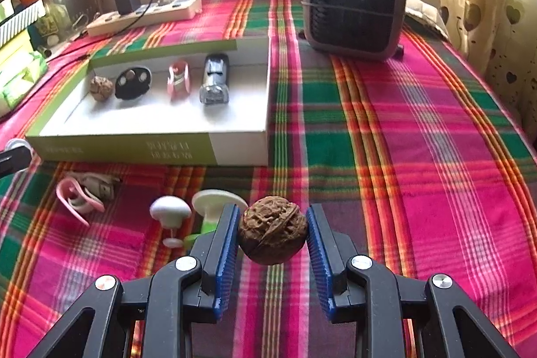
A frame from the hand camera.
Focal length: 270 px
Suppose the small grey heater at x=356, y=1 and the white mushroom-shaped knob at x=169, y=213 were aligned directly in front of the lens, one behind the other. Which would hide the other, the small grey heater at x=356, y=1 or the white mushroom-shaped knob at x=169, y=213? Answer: the white mushroom-shaped knob
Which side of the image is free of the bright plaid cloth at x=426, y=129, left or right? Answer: left
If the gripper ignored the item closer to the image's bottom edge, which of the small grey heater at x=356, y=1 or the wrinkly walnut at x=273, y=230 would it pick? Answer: the small grey heater
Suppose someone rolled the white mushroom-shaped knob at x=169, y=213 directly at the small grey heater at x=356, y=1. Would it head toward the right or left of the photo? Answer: right
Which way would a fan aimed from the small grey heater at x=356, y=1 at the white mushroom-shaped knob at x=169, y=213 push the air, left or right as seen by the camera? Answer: left
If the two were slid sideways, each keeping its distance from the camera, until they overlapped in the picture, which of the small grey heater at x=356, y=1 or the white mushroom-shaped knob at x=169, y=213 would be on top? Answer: the white mushroom-shaped knob
